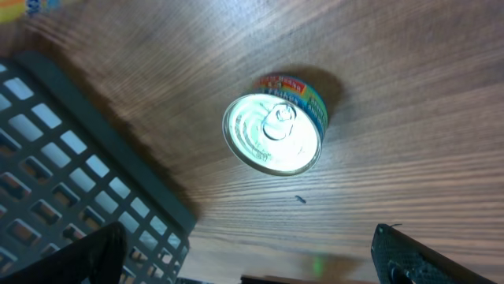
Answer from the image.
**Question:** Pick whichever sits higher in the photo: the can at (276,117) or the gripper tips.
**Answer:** The can at (276,117) is higher in the photo.

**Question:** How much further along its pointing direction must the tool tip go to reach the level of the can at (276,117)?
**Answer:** About 3.6in along the axis.

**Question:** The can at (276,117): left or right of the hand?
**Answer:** Easy: right.

